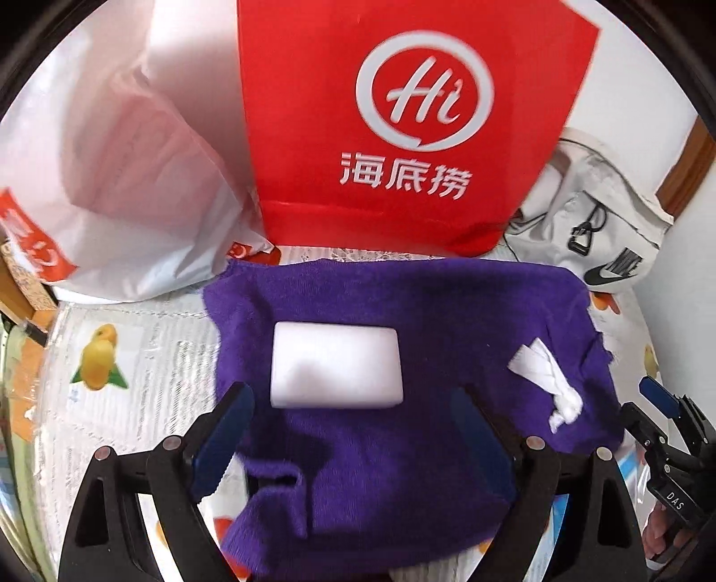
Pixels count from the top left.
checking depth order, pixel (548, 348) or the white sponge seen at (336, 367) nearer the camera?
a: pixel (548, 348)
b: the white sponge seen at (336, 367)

b

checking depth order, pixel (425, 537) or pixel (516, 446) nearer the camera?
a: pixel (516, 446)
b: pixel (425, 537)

a

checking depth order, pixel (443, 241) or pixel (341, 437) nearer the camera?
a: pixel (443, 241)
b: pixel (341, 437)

b

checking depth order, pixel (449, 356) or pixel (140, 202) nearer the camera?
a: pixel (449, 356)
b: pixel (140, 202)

b

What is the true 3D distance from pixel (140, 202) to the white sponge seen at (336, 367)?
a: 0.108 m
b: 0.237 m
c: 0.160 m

c

